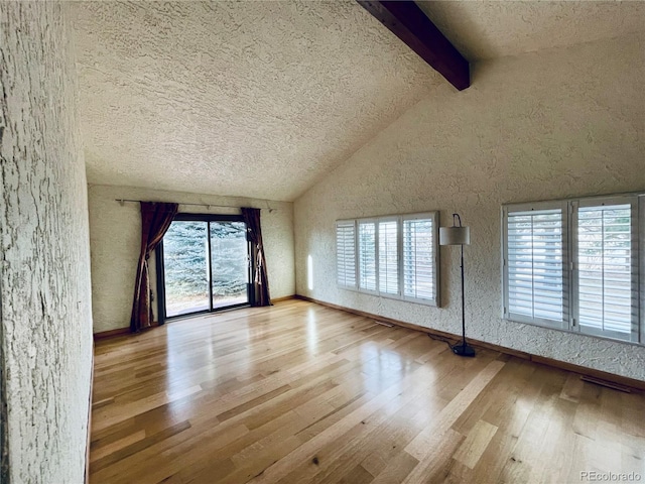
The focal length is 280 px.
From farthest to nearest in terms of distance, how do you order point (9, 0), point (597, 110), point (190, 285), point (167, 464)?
point (190, 285) → point (597, 110) → point (167, 464) → point (9, 0)

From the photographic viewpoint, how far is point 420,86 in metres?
3.57

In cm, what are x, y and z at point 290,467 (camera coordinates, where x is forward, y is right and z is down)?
(174, -20, 142)

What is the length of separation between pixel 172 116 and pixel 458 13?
9.85 ft

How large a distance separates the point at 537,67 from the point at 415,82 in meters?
1.24

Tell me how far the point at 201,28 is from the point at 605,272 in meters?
4.14

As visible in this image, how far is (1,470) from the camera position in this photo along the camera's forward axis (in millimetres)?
362

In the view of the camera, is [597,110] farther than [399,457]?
Yes

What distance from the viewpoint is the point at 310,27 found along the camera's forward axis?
2463 millimetres

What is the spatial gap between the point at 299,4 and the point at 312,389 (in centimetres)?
333

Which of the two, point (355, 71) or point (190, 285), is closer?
point (355, 71)

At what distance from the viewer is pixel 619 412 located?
2.17 metres

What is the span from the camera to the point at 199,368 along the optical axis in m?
3.02

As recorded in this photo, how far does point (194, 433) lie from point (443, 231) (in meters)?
2.98

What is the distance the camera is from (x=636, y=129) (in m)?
2.43

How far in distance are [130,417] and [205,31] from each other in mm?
3182

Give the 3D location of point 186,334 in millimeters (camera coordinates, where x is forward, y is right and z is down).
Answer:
(4109, -2020, 1374)

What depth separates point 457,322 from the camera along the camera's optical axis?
11.9ft

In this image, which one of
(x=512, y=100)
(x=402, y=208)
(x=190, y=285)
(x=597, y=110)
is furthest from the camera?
(x=190, y=285)

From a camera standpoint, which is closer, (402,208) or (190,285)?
(402,208)

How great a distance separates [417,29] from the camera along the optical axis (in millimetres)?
2488

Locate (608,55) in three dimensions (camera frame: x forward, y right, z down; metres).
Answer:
(2.54, 2.63, -1.71)

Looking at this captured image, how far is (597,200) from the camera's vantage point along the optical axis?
2.58 meters
